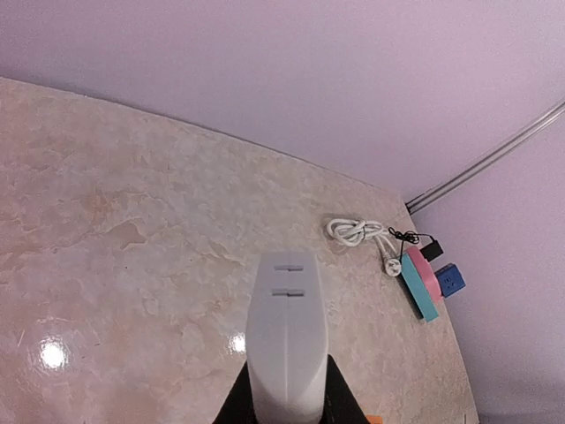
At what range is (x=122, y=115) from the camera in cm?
36.0

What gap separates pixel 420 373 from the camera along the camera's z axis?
514mm

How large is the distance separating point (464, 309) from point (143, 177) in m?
0.868

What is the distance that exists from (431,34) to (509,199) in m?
0.583

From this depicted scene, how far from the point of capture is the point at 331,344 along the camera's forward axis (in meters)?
0.405

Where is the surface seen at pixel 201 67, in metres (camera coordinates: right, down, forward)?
(-0.105, -0.186, 0.363)

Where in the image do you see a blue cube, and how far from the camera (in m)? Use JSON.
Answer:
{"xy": [450, 279], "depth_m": 0.639}

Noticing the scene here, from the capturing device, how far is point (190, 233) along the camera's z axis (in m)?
0.349

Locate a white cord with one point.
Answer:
(358, 231)

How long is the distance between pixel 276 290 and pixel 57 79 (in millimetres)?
404

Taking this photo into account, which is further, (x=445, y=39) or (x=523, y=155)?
(x=523, y=155)

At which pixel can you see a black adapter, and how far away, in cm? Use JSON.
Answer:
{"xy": [432, 249], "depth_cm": 66.6}

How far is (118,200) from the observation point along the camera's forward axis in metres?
0.306

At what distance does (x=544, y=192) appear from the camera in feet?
2.104

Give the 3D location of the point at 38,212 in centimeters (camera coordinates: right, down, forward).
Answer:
(-23.5, 0.0, 23.6)

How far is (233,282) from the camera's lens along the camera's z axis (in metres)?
0.356

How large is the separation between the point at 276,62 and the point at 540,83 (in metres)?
0.636

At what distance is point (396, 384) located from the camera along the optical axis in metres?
0.452

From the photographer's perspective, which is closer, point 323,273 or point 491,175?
point 323,273

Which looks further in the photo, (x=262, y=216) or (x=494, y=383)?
(x=494, y=383)
